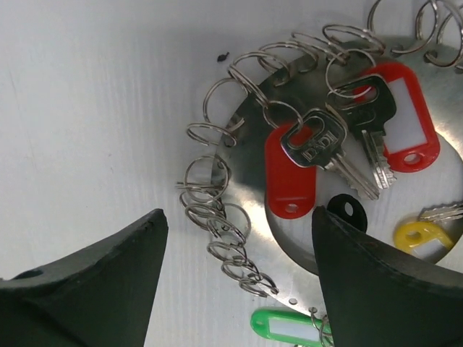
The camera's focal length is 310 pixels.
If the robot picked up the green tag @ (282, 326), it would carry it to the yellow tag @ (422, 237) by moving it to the right in the frame.
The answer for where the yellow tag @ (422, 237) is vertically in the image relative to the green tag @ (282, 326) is up.
